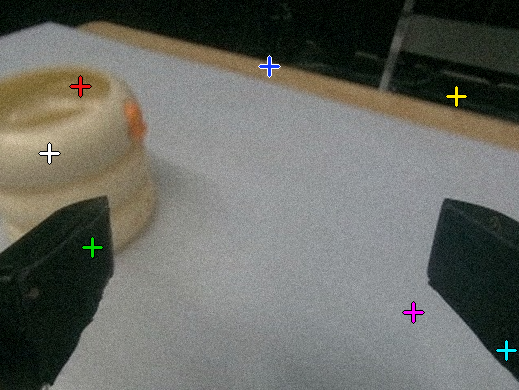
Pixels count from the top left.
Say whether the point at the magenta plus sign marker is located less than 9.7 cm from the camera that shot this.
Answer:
no
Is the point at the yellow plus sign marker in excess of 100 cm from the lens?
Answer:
yes
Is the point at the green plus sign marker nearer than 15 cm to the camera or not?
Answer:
yes
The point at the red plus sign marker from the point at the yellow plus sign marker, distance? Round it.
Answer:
Just about 198 cm.
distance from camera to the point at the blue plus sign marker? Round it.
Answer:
Depth: 52 cm.
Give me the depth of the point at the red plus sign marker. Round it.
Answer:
Maybe 23 cm.
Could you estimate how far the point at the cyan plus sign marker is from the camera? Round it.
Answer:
Around 7 cm.
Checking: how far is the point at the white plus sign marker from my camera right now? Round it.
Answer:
Estimated at 17 cm.
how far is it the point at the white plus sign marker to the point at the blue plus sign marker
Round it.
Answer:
Best guess: 41 cm.
